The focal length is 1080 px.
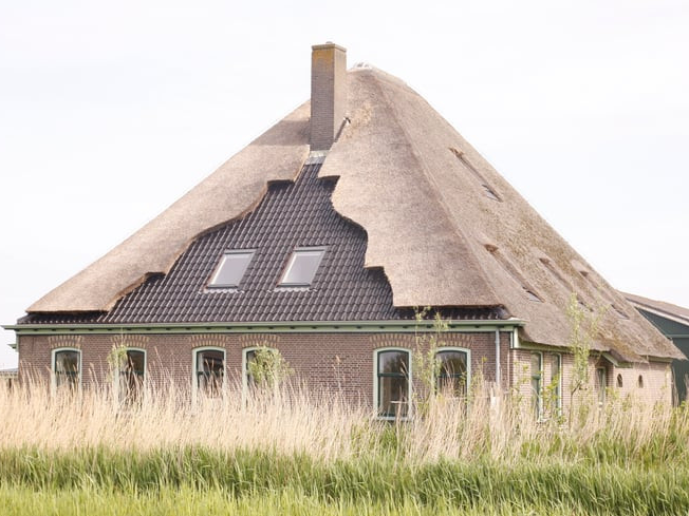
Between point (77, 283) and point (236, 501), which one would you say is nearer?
point (236, 501)

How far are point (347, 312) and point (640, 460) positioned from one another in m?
9.39

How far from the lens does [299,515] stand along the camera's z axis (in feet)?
33.0

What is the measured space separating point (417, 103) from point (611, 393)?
15685mm

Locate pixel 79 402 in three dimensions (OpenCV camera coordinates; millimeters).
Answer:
(-3731, 2040, 15242)

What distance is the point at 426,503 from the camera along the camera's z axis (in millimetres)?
11381

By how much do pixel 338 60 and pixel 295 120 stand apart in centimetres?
190

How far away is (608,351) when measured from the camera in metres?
24.1

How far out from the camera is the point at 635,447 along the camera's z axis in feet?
41.8

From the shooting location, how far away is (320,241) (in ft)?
75.8

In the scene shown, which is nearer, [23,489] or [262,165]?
[23,489]

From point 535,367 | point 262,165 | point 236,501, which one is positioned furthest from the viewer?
point 262,165

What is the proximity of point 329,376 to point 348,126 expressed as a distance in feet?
23.4

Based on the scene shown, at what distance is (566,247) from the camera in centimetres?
3037

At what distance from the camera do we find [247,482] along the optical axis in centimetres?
1217

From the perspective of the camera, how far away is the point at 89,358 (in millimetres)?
23543

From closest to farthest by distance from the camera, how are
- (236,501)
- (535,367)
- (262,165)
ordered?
(236,501) → (535,367) → (262,165)

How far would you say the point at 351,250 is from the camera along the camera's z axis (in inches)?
885

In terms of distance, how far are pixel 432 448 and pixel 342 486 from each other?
1.41 m

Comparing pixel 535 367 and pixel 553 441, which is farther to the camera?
pixel 535 367

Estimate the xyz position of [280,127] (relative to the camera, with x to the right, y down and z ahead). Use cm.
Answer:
(-159, -327, 2701)

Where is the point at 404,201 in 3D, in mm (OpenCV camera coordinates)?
(1255, -1200, 22774)

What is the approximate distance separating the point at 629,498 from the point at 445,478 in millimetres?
1912
